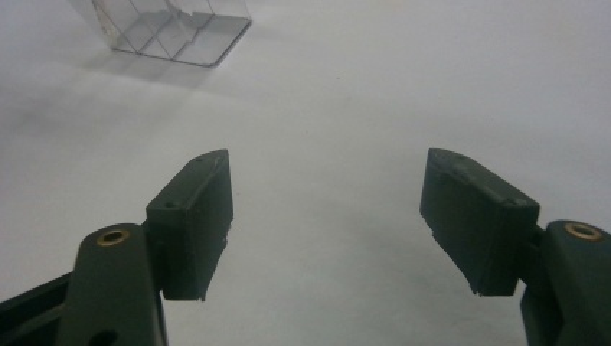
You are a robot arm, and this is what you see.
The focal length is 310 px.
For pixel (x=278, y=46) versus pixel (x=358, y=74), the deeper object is pixel (x=278, y=46).
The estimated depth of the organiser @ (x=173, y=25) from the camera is 0.205 meters.
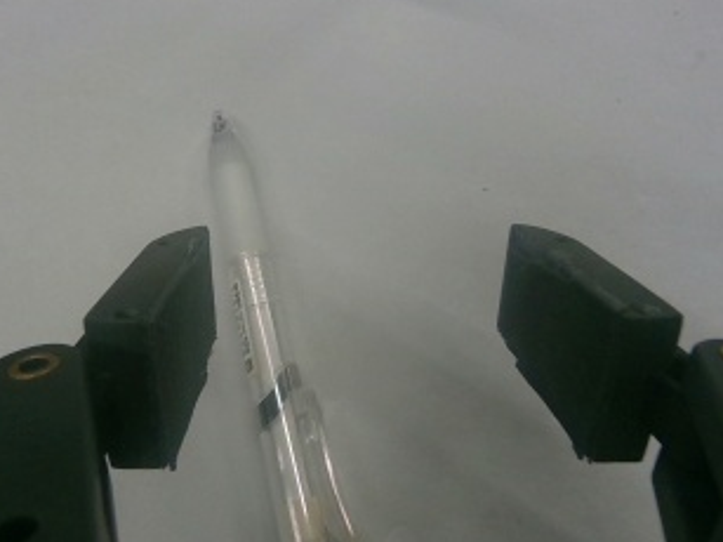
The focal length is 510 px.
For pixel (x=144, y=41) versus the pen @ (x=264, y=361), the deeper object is pixel (x=144, y=41).
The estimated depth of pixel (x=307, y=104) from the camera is 0.161 meters.
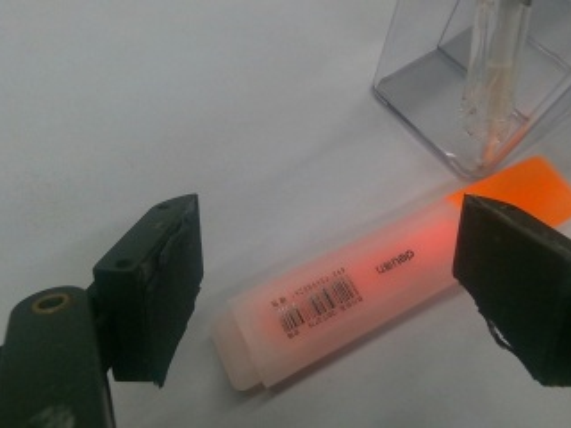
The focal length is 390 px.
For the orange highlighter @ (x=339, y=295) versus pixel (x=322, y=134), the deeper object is pixel (x=322, y=134).
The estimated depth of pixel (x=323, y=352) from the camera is 0.104 meters.
